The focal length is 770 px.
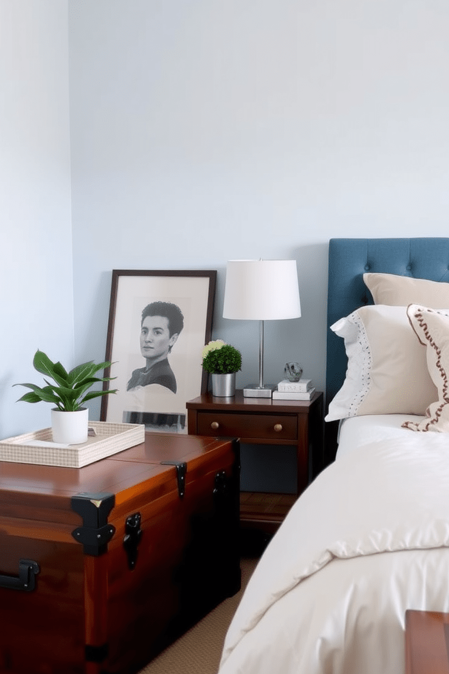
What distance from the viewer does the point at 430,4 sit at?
3.37m

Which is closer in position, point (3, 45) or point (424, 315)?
point (424, 315)

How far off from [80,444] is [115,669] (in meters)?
0.74

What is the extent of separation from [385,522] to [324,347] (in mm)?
2211

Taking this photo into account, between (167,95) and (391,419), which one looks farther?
(167,95)

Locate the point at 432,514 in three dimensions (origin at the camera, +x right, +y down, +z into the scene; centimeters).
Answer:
(38, 32, 137)

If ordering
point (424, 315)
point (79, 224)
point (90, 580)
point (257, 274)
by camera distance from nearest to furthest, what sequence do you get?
point (90, 580)
point (424, 315)
point (257, 274)
point (79, 224)

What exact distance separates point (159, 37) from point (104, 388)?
5.53ft

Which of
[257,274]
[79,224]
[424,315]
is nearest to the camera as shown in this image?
[424,315]

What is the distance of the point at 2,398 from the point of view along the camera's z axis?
10.6 ft

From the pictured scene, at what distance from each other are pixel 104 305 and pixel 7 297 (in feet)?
2.16

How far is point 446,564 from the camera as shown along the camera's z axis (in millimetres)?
1289

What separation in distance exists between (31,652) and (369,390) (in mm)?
1434

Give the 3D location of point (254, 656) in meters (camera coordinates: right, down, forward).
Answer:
(0.05, 0.55, 1.30)

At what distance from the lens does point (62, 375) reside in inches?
103

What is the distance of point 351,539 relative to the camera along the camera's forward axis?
1364 mm

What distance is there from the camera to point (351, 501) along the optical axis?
1529 mm

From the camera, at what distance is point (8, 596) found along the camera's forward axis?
2151 mm

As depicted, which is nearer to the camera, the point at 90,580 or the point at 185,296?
the point at 90,580

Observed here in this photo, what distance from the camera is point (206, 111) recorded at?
364 centimetres

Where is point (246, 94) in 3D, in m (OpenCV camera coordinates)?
(0.10, -1.11, 3.59)

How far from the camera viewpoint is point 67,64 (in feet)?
12.5

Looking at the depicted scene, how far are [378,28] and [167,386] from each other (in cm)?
187
